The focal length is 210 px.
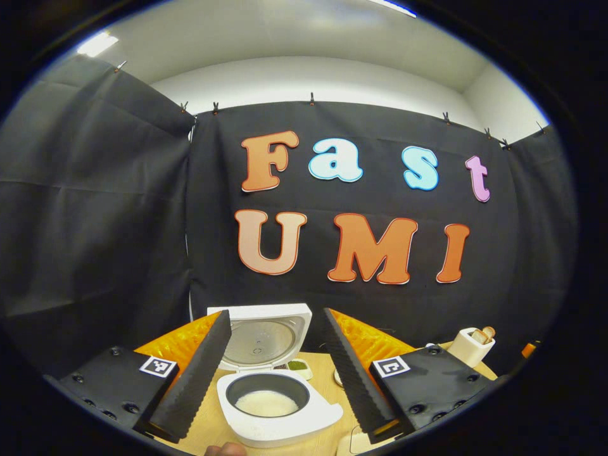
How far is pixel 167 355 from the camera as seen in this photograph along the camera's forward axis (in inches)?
2.63

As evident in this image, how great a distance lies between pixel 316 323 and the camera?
31.99 inches

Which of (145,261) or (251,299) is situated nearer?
(145,261)

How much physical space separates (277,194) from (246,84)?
0.873 metres

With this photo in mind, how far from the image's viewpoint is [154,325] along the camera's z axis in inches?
23.96

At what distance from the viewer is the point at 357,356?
0.277 feet

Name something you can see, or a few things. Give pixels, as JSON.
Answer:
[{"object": "wooden table", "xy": [205, 430]}, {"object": "rice cooker", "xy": [277, 412]}]

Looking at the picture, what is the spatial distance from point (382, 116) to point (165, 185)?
1.156 m

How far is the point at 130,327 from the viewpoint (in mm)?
475

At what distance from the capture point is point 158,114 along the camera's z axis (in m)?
0.630

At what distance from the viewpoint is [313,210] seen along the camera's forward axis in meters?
0.847

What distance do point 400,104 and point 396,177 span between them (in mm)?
620

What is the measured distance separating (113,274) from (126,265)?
76 mm

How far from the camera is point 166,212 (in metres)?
0.767

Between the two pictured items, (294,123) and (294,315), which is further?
(294,123)

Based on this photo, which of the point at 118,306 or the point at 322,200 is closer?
the point at 118,306

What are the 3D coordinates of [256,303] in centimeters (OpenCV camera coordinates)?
(-20.7, 39.1, 84.9)

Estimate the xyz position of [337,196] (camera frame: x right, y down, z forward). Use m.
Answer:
(0.146, -0.153, 0.844)
